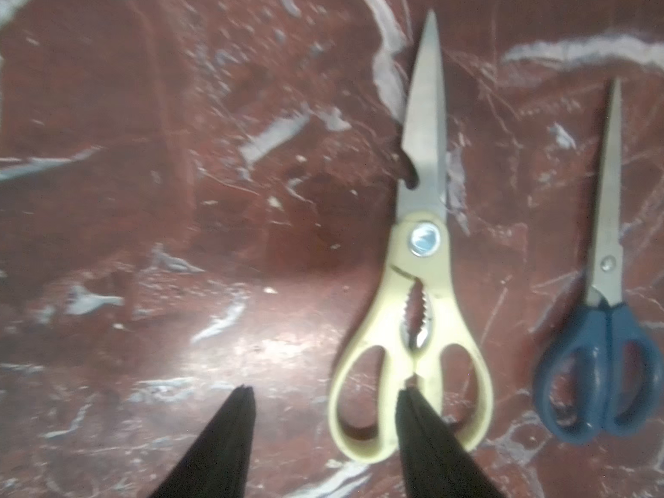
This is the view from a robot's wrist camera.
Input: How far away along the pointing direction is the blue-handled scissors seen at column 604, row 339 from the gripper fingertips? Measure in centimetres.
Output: 4.6 cm
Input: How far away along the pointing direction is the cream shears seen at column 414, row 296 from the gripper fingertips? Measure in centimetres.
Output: 5.6 cm
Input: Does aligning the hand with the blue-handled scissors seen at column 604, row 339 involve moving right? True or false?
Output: true
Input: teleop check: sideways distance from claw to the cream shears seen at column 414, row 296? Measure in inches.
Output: 1.8 in to the right
